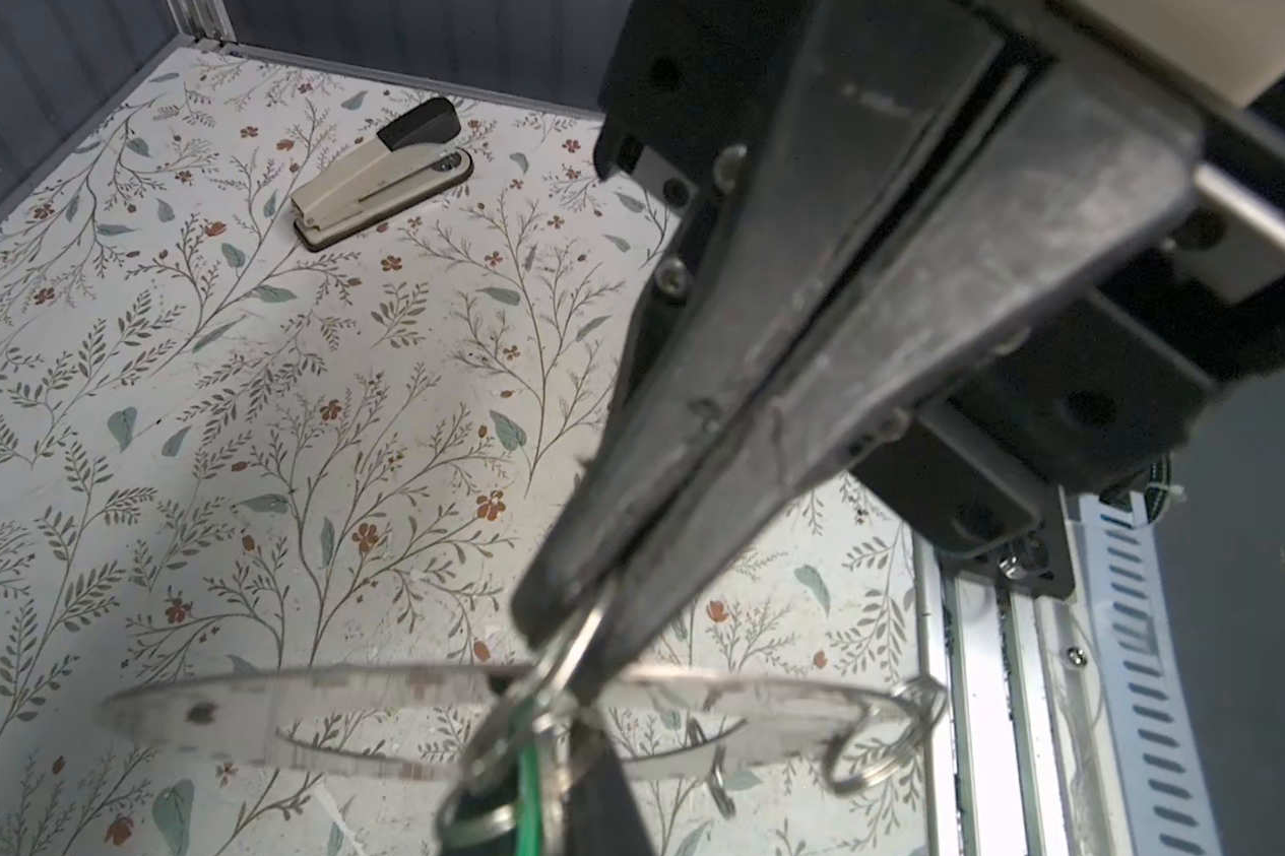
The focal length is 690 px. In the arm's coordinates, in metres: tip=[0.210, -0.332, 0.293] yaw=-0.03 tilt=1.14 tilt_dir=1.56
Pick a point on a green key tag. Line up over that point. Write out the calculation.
Green key tag: pixel (526, 851)
Spot straight below the gripper: (535, 754)
Error right in the image ~ -0.001 m
Error up in the image ~ -0.011 m
Image right, in the arm's axes = (cos(yaw), sin(yaw)) = (cos(-0.03), sin(-0.03)) = (1.000, -0.030)
Image up, in the arm's axes = (-sin(yaw), cos(yaw)) = (0.030, 1.000)
Move = error right * image right + error up * image up = -0.001 * (1.000, -0.030) + (-0.011) * (0.030, 1.000) = (-0.001, -0.011) m
New position = tip + move = (0.210, -0.332) + (-0.001, -0.011) = (0.209, -0.343) m
Distance to move = sqrt((-0.001)**2 + (-0.011)**2) = 0.011 m
Lined up already (within 0.02 m)? 0.011 < 0.02, so yes
